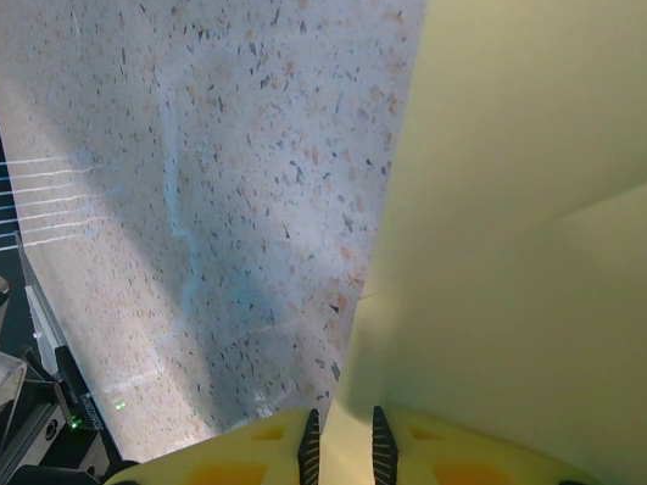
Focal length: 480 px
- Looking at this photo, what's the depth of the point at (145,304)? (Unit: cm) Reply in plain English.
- From where the picture was taken, the point at (145,304) is about 21.8 cm away.
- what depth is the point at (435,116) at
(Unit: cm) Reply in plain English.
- In camera coordinates, the point at (435,116) has a depth of 7.1 cm.
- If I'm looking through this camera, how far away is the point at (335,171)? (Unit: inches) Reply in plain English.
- The range from the camera to the point at (335,171) is 3.7 in.
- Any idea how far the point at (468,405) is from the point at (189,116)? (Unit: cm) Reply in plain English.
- Going straight from the point at (468,405) to the point at (189,116) covers 10.9 cm.
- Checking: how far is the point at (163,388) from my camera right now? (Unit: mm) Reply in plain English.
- The point at (163,388) is at a depth of 225 mm.
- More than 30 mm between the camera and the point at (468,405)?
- Yes
